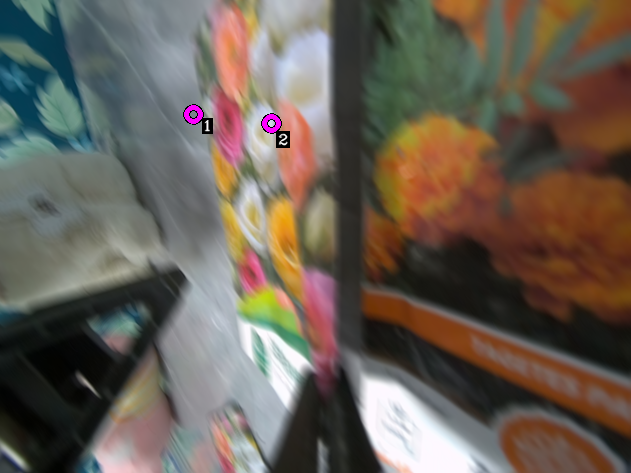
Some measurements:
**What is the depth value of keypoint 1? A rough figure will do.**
15 cm

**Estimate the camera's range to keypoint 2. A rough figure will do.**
10 cm

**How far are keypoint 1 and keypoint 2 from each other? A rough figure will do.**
8 cm

